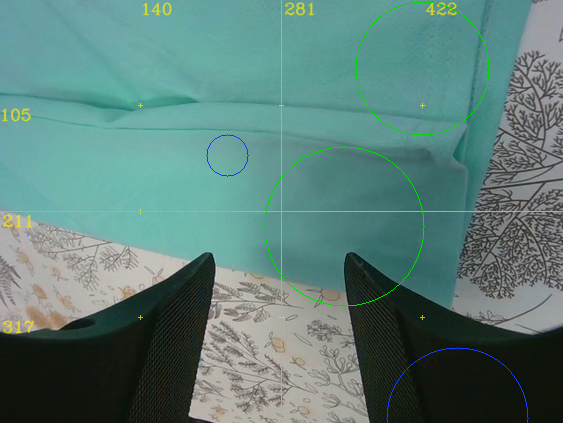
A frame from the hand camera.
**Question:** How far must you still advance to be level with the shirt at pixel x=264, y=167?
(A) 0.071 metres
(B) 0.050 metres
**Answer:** (B) 0.050 metres

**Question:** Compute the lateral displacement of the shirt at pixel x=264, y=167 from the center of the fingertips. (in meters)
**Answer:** left: 0.008 metres

